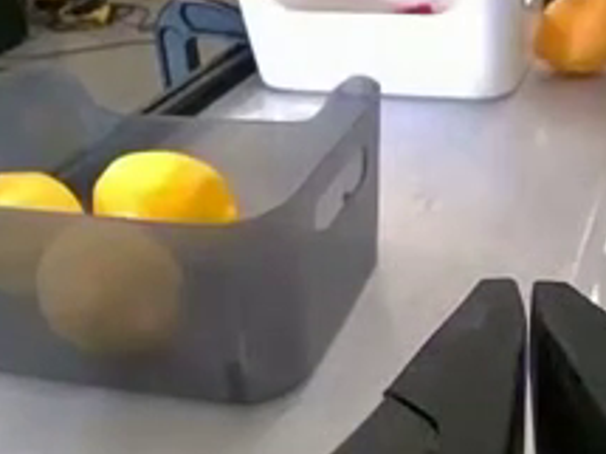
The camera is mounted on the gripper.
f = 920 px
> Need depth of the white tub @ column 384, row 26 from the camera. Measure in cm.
around 54.9 cm
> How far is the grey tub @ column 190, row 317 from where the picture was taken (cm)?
around 33.2 cm
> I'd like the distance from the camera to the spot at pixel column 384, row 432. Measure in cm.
around 6.8 cm
